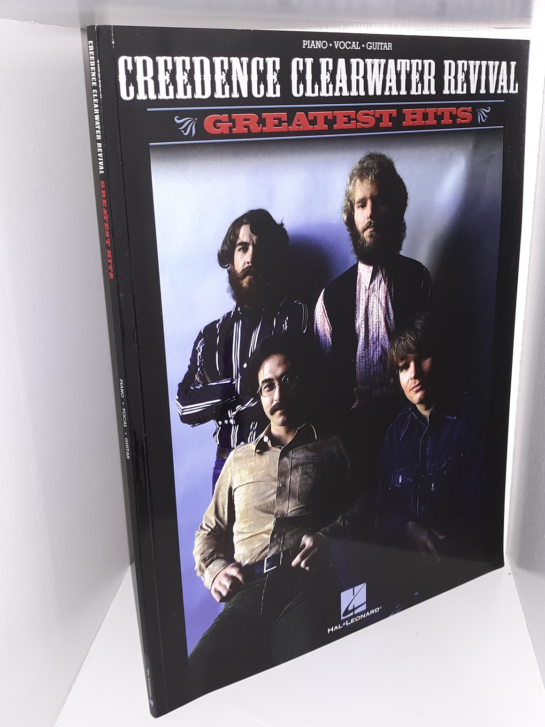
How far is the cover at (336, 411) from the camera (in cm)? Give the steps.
Endpoints: (163, 25), (159, 715)
True size ≈ 34.3 cm
Size in the image = √((163 − 159)² + (715 − 25)²) = 690 px
Focal length ≈ 780 px
Distance from the camera = focal length × true size ÷ size in the image = 780 × 34.3 ÷ 690 = 38.8 cm
